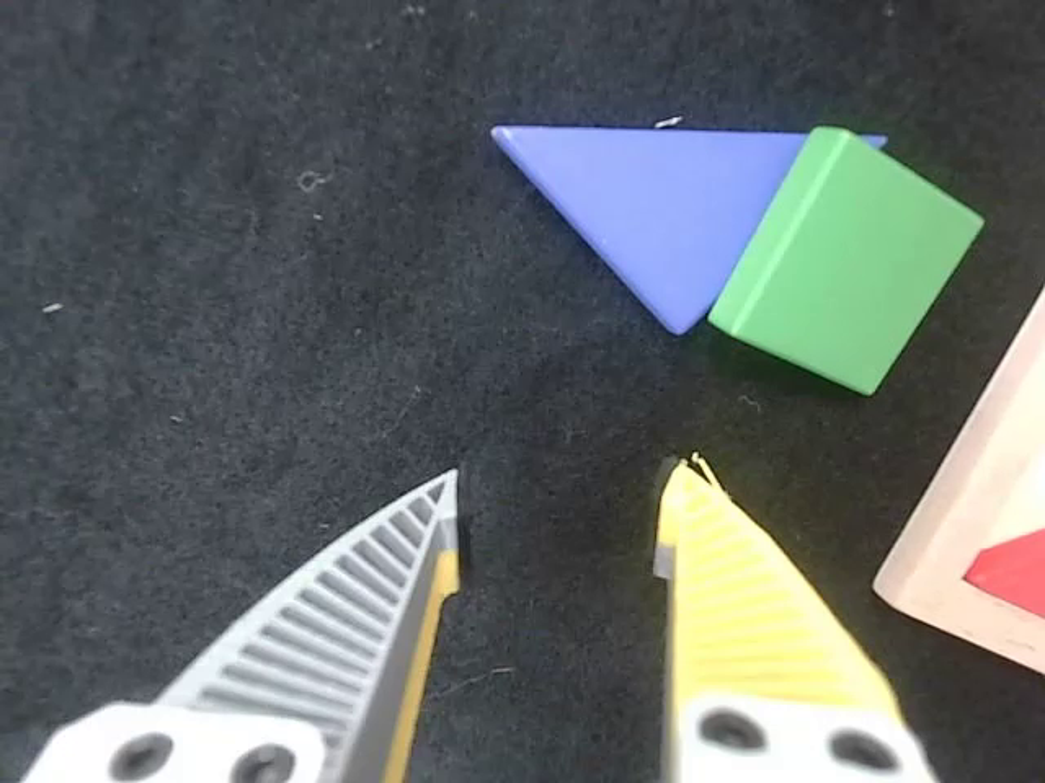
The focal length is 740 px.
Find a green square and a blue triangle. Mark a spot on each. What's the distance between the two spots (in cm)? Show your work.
Green square: at (858, 243), depth ≈ 12.1 cm
Blue triangle: at (670, 204), depth ≈ 12.7 cm
Gap across the image ≈ 3.0 cm
Depth gap = 12.7 − 12.1 = 0.6 cm
Total distance = √(gap across the image² + depth gap²) = √(3.0² + 0.6²) = 3.1 cm
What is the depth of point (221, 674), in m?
0.085
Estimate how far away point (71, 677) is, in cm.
15.2
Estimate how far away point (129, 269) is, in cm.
13.5
